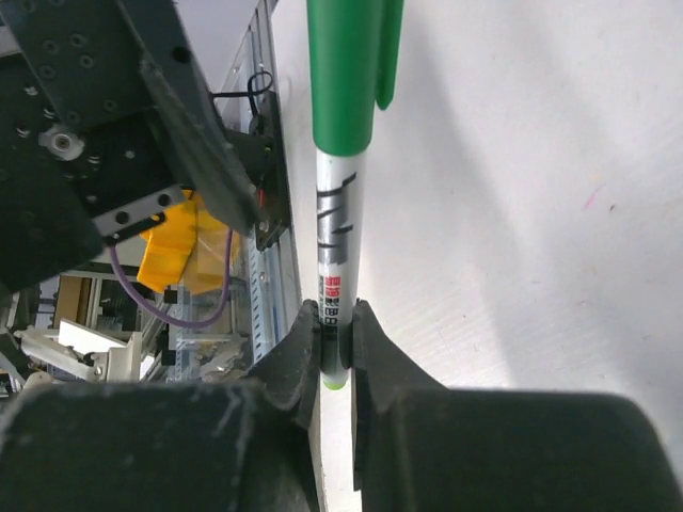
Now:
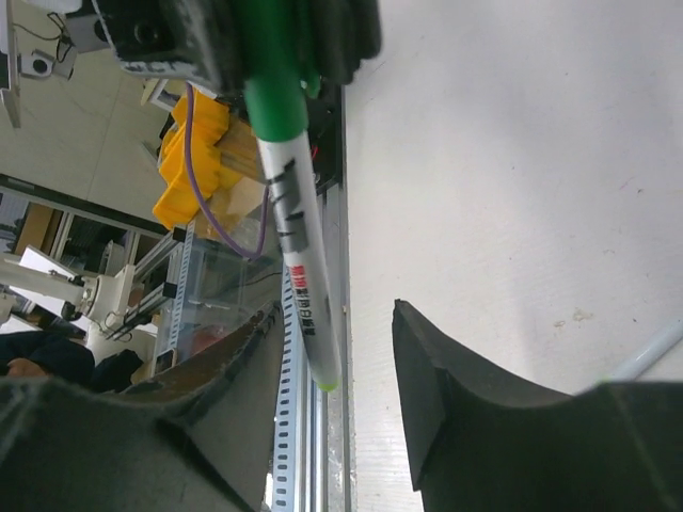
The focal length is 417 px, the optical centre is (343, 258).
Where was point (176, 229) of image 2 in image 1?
[166, 292]
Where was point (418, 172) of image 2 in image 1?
hidden
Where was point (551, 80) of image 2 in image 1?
[478, 68]
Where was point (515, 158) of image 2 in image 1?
[453, 179]
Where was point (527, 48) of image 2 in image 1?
[446, 33]
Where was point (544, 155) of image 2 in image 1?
[485, 170]
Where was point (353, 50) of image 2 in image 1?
moved
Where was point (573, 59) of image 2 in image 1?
[499, 35]
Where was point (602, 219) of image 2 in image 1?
[569, 256]
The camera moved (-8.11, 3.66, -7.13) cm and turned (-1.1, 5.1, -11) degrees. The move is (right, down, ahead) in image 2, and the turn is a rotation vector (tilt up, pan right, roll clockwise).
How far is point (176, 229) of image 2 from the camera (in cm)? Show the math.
Match in image 1: (166, 292)
Lens distortion: small
With the camera's turn undone = (166, 292) rotated by (1.1, -5.1, 11) degrees = (118, 246)
Shift in x = 118 - 176 = -58 px
Pixels from centre = 118 - 343 = -225 px
Depth = (focal length * move right - pixels from centre * move ahead) / shift = (417 * (-8.11) - (-225) * (-7.13)) / (-58) = (-3381.87 - 1604.25) / (-58) = -4986.12 / (-58) = 86.0 cm
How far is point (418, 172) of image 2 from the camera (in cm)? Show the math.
Match in image 1: hidden, so can't triangulate
Depth by eye ≈ 38.8 cm
